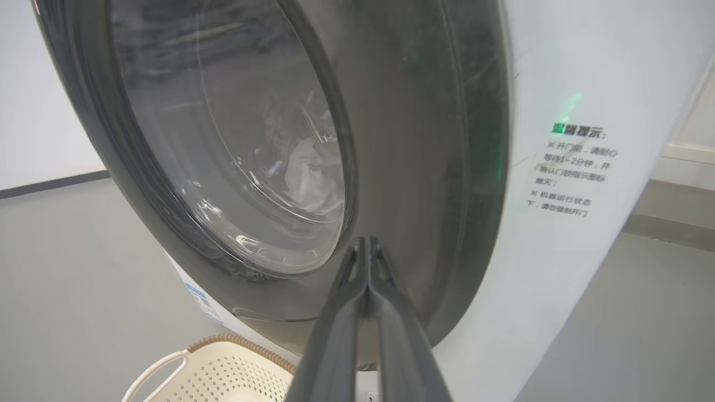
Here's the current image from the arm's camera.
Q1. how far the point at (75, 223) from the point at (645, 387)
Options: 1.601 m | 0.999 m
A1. 1.601 m

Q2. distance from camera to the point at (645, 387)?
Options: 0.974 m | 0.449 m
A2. 0.449 m

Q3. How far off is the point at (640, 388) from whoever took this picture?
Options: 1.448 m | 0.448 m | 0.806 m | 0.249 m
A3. 0.448 m

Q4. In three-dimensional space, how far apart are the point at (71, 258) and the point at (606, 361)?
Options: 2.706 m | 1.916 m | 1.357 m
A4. 1.357 m

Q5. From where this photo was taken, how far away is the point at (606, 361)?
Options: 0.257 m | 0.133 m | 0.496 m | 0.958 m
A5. 0.496 m

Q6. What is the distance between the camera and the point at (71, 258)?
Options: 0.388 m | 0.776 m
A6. 0.776 m

